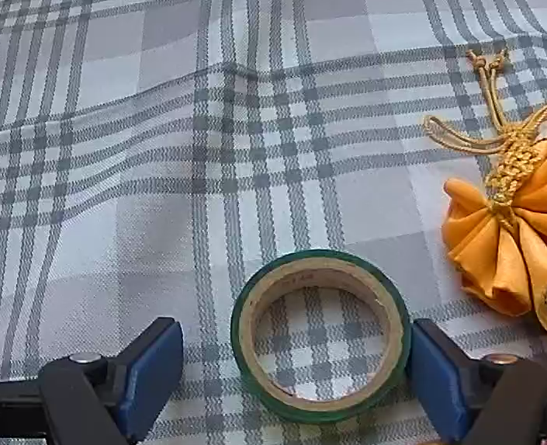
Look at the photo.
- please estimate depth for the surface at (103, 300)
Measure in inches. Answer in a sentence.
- Its depth is about 6.8 inches.
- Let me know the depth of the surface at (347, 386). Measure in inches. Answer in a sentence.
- The surface at (347, 386) sits about 6.4 inches away.
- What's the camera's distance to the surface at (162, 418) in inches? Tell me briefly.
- Roughly 6.4 inches.
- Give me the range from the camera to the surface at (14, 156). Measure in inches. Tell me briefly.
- 8.1 inches.
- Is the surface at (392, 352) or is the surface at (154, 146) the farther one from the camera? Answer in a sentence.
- The surface at (154, 146), it's more distant.
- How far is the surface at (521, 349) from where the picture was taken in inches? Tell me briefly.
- Roughly 6.4 inches from the viewpoint.
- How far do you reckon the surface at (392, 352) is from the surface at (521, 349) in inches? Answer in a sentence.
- They're about 1.8 inches apart.
